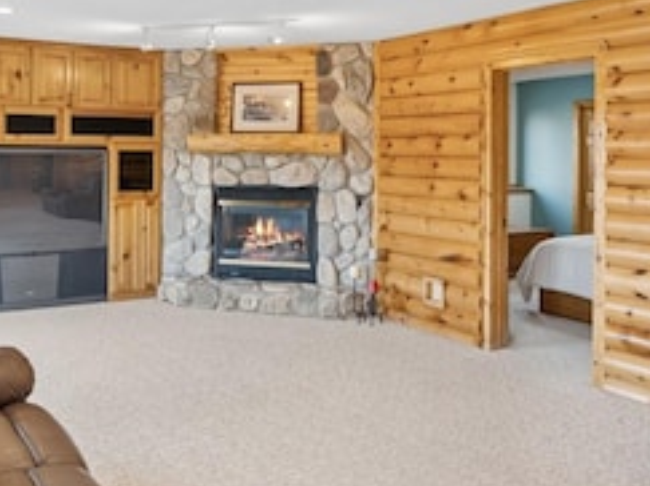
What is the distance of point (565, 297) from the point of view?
645 centimetres

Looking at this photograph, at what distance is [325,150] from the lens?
615 centimetres

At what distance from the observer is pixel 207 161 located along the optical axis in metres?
6.38

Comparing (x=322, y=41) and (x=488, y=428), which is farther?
(x=322, y=41)

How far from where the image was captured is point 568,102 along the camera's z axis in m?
8.29

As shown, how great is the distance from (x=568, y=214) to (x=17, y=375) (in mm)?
7111

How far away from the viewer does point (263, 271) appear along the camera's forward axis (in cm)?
642

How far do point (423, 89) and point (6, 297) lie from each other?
3.87 metres

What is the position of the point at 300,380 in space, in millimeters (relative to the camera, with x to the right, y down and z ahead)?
(-189, 809, 4565)

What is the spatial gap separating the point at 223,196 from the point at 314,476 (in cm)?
355

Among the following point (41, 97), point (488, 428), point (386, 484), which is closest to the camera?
point (386, 484)

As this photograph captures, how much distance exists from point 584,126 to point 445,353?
4.06 m

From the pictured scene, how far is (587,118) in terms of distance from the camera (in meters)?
8.21

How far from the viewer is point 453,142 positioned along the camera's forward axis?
218 inches

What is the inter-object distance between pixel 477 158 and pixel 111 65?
10.6 ft

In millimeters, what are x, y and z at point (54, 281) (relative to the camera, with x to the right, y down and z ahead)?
(-2386, 322, 6075)

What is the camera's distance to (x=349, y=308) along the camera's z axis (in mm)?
6210

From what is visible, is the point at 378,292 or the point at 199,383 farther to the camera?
the point at 378,292

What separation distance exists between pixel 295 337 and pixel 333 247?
109 centimetres

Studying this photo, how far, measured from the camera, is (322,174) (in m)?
6.31

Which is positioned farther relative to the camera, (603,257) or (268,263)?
(268,263)

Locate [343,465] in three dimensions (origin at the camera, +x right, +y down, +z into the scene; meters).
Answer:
(0.05, 0.97, 3.42)

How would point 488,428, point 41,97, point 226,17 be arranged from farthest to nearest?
1. point 41,97
2. point 226,17
3. point 488,428
